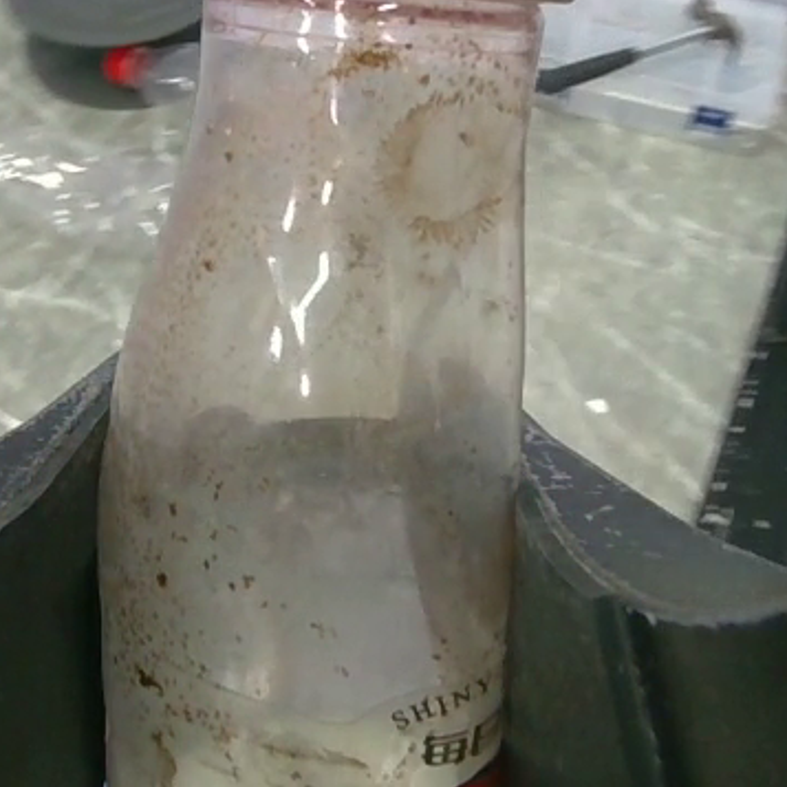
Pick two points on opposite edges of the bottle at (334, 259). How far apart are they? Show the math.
Physical size: about 3.7 cm
Opposite edges: (159, 241), (521, 279)
Size in the image = sqrt((521 - 159)^2 + (279 - 241)^2) = 364 px
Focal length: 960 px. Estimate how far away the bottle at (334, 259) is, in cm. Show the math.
Distance = focal length * physical size / size in the image = 960 * 3.7 / 364 = 9.8 cm
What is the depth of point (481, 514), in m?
0.10
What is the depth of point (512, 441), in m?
0.10
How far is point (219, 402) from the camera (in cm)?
9.0
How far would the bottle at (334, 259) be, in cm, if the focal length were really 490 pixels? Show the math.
Distance = focal length * physical size / size in the image = 490 * 3.7 / 364 = 5.0 cm
